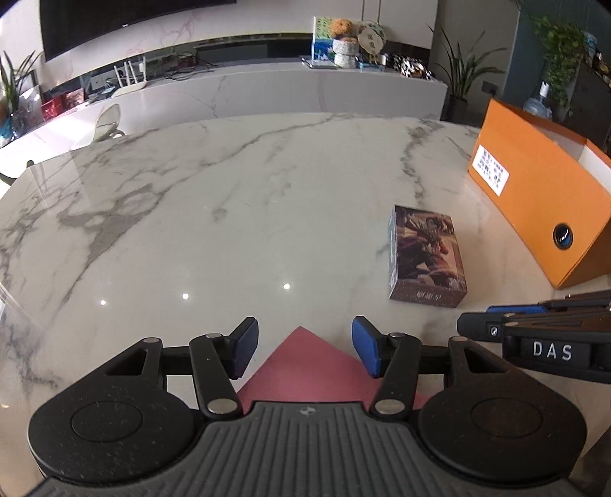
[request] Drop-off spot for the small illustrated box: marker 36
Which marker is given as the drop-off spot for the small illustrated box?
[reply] The drop-off spot is marker 36.
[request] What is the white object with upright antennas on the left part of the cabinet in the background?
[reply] A Wi-Fi router
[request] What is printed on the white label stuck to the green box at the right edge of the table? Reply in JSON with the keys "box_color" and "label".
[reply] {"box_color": "orange, not green", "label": "a black-and-white code pattern, too small to read"}
[request] Report the depth value at the point at (539, 363). [cm]
[reply] 8.5
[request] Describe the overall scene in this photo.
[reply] A black robot gripper with blue-tipped parts reaches over a glossy, pale table with grey veining. A few items rest on the table, and behind it a long low cabinet holds decorations and a white router-like device. Green plants stand around the room, and a dark screen hangs on the wall at the upper left.
[request] Could you estimate how far the long marble sideboard near (267, 92) is from the camera (cm)?
[reply] 122.8
[request] Let me know the depth of the potted plant near (462, 77). [cm]
[reply] 128.5
[request] Farther one, the point at (212, 83) or the point near (107, 122)?
[reply] point at (212, 83)
